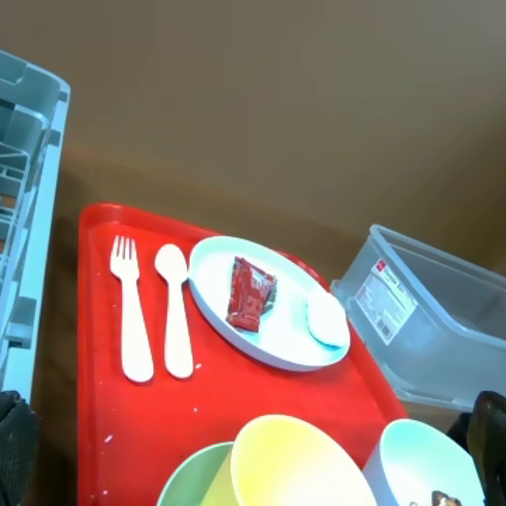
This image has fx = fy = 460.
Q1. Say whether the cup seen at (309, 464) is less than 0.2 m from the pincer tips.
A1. yep

